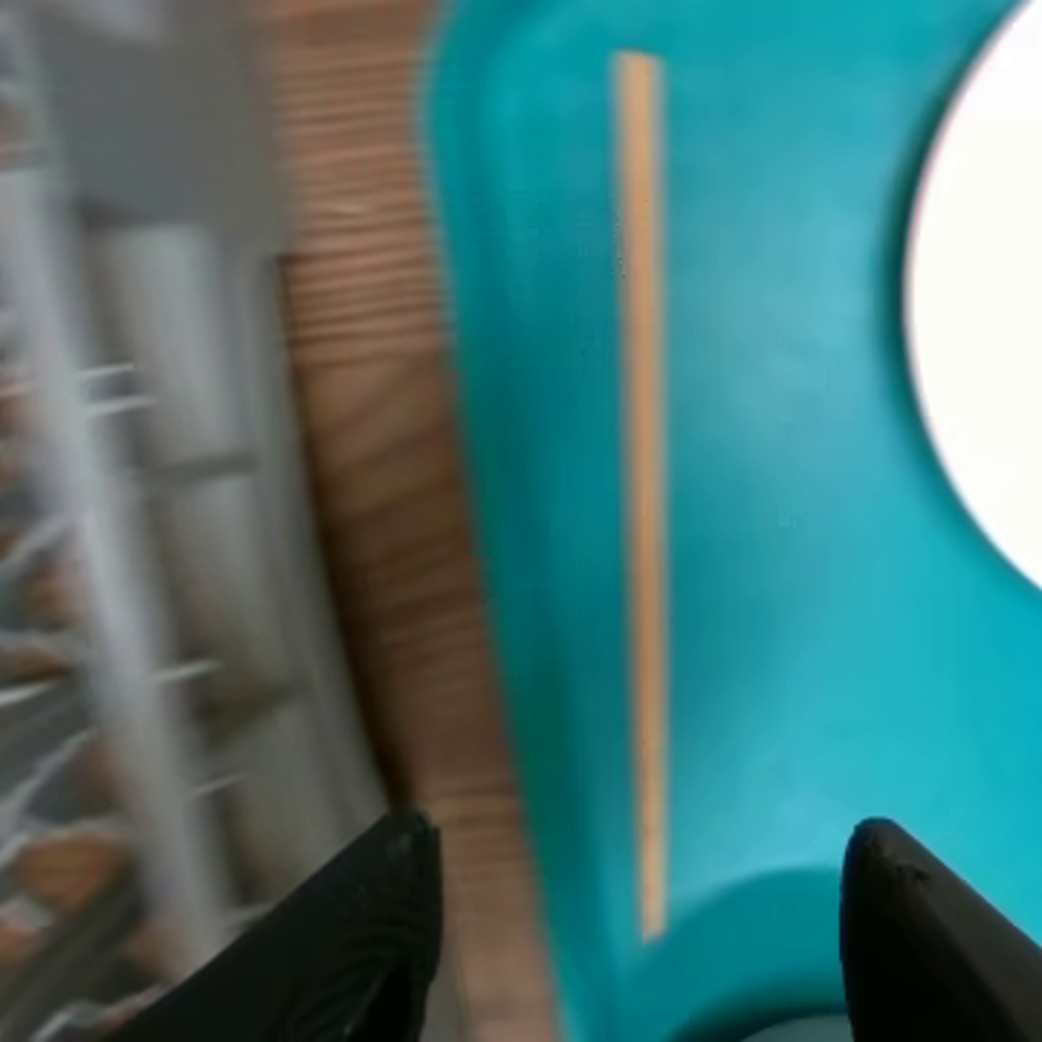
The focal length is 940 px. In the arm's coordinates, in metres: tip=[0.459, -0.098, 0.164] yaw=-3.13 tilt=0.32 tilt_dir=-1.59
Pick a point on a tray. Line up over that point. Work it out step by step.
Tray: at (895, 690)
Spot straight below the gripper: (634, 559)
Offset right in the image ≈ 0.075 m
Offset up in the image ≈ -0.036 m
Image right, in the arm's axes = (cos(yaw), sin(yaw)) = (cos(-3.13), sin(-3.13)) = (-1.000, -0.012)
Image up, in the arm's axes = (-sin(yaw), cos(yaw)) = (0.012, -1.000)
Move = offset right × image right + offset up × image up = 0.075 × (-1.000, -0.012) + (-0.036) × (0.012, -1.000) = (-0.075, 0.035) m
Target = tip + move = (0.459, -0.098) + (-0.075, 0.035) = (0.384, -0.063) m
Length of the move = √((-0.075)² + 0.035²) = 0.083 m
Lined up to begin with (within 0.02 m)? 0.083 ≥ 0.02, so no
